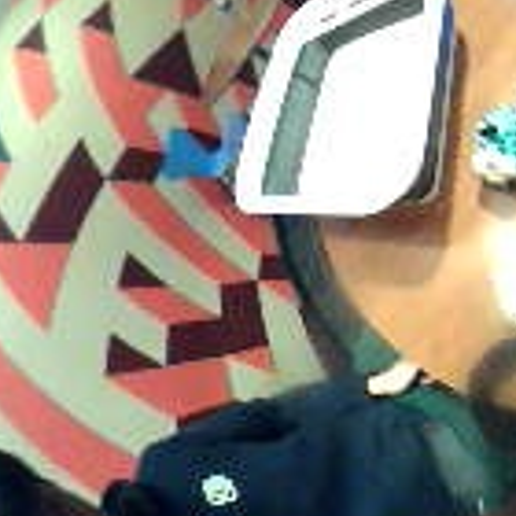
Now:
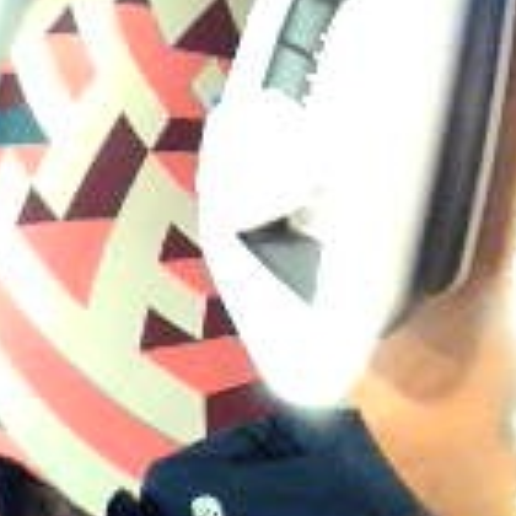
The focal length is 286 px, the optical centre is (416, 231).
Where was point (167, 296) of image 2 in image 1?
[129, 323]
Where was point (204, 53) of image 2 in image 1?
[161, 86]
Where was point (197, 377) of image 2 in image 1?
[165, 402]
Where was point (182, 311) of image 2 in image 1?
[145, 338]
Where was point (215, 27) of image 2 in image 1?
[173, 62]
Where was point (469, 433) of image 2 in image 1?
[452, 292]
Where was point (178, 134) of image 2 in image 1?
[134, 165]
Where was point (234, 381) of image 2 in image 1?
[203, 404]
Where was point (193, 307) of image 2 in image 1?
[156, 334]
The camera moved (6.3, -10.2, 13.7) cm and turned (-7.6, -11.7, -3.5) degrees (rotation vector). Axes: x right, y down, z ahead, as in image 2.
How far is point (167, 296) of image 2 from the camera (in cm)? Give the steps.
Same point in image 1: (129, 323)
Lens distortion: too large to triangulate
Depth ≈ 106.6 cm
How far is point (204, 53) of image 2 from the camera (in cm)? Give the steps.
Same point in image 1: (161, 86)
Lens distortion: too large to triangulate
Depth ≈ 164.3 cm
